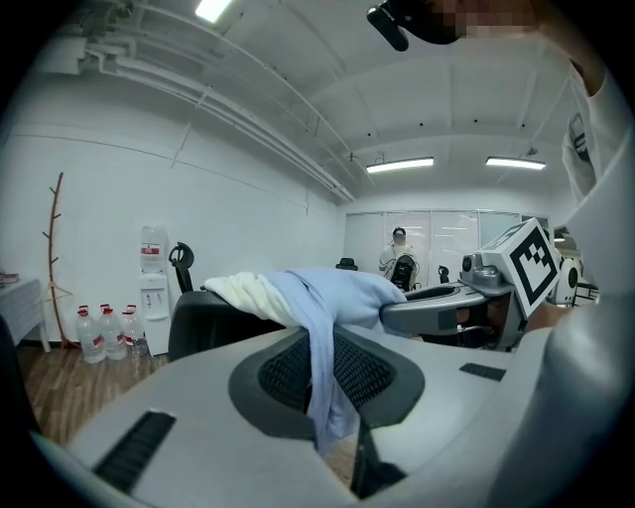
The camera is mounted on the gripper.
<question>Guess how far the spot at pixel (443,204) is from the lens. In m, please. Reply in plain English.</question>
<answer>That's 2.65 metres.</answer>
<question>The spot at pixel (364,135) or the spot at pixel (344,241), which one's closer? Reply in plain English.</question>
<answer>The spot at pixel (364,135) is the nearer one.</answer>
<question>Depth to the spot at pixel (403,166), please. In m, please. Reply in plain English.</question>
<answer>The spot at pixel (403,166) sits about 2.12 metres away.</answer>
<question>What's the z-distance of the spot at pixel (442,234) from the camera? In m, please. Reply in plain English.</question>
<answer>It's 2.67 metres away.</answer>
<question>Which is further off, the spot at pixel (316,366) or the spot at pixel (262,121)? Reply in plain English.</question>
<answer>The spot at pixel (262,121) is more distant.</answer>
